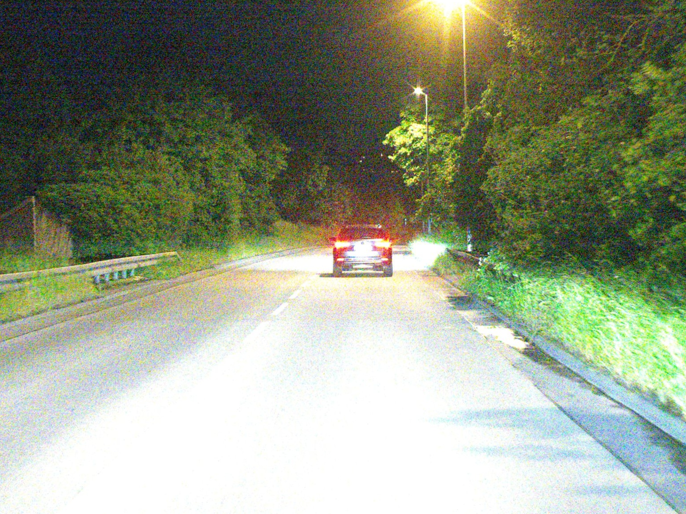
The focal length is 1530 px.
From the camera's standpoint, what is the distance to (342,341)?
20405 millimetres

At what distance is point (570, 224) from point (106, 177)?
2573cm

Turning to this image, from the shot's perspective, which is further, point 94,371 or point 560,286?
point 560,286

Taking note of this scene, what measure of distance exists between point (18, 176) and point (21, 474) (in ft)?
112

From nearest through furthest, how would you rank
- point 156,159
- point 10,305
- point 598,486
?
point 598,486, point 10,305, point 156,159

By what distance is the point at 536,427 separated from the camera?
1189cm

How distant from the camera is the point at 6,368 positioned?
16945mm

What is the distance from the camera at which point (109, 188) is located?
40718 millimetres

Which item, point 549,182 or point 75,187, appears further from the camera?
point 75,187

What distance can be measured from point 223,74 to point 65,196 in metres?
30.6

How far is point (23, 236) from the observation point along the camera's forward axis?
103 ft

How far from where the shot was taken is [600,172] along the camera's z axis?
1912 centimetres

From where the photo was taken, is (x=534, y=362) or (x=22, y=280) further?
(x=22, y=280)

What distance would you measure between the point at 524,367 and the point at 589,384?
1.97 meters

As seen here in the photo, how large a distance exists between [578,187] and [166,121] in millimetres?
40733

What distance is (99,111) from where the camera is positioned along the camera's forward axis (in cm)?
5853

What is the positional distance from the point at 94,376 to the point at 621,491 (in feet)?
26.7

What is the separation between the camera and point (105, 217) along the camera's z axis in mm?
37978

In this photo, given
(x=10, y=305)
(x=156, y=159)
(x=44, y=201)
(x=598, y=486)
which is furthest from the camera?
(x=156, y=159)

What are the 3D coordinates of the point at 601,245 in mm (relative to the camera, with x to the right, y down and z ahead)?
(3125, -142, 18420)

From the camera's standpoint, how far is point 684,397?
37.8ft

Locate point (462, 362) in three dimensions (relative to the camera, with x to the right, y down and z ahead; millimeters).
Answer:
(1387, 1212, 17765)

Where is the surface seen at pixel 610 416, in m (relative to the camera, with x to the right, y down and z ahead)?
(2.18, 1.30, 12.47)
